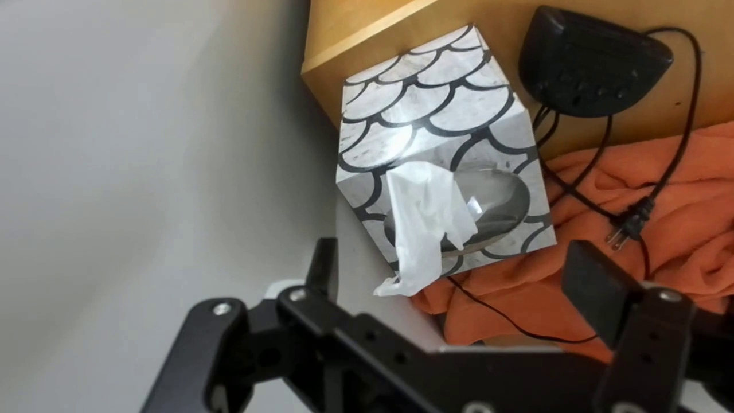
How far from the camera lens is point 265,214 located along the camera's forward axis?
0.876ft

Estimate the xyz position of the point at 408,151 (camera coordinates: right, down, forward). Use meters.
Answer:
(0.021, -0.031, 0.229)

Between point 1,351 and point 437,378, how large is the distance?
13.2 centimetres

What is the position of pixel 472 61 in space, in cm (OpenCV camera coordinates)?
(6.4, -9.2, 26.2)

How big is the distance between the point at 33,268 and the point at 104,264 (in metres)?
0.024

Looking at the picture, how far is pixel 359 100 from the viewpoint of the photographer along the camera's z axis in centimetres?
29.0

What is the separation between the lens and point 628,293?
0.123 metres

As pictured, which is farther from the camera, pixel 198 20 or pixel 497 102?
pixel 198 20

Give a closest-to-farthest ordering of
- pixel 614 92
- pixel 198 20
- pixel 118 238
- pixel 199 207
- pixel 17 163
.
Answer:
pixel 17 163, pixel 118 238, pixel 199 207, pixel 198 20, pixel 614 92

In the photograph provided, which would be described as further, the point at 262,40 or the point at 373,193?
the point at 262,40

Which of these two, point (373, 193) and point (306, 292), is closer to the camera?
point (306, 292)

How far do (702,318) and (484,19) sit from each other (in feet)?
0.844

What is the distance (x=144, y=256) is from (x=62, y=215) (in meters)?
0.035

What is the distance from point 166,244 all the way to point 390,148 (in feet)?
0.406

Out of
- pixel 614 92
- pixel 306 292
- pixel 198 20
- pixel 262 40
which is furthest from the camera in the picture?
pixel 262 40

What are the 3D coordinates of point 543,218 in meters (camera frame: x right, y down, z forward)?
(0.109, 0.007, 0.264)

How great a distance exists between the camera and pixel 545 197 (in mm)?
252

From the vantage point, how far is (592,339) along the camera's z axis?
0.452m

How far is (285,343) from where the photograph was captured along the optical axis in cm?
11.4

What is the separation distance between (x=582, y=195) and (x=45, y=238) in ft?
1.206

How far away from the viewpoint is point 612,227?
0.367 meters

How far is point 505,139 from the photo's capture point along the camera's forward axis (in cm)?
22.3

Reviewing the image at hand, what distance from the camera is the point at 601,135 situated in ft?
1.208
